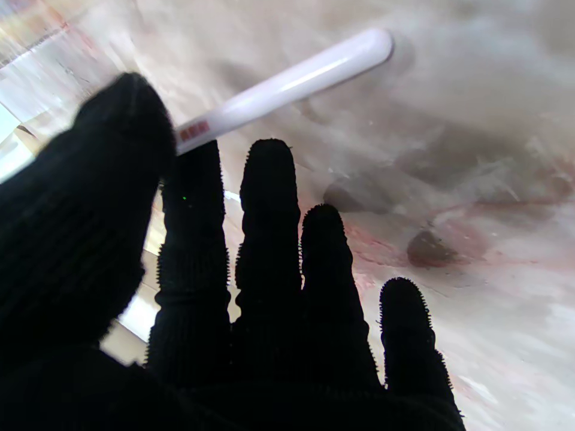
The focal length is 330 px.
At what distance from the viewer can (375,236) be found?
154 millimetres

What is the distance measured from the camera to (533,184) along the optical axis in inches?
3.48

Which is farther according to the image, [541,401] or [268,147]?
[541,401]

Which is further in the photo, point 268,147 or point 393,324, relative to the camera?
point 393,324

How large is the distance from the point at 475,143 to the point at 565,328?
0.285ft

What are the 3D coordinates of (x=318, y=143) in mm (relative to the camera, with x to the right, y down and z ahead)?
(11, -27, 125)

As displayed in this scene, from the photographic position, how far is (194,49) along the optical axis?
0.124 m

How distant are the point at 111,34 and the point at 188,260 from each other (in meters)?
0.123

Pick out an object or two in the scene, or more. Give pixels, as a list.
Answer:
- white makeup brush handle (283, 90)

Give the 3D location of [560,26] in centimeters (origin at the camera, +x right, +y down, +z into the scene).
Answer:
(4.8, -3.3, 6.1)

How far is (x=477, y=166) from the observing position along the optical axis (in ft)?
0.308

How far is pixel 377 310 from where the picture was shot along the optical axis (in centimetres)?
22.7

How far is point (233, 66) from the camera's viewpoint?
0.119 m

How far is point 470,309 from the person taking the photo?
15.4 cm

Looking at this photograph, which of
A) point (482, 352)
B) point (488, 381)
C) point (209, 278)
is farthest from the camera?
point (488, 381)

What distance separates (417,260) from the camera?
0.488ft

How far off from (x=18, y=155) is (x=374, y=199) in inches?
41.28

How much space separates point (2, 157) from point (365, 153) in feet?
3.492
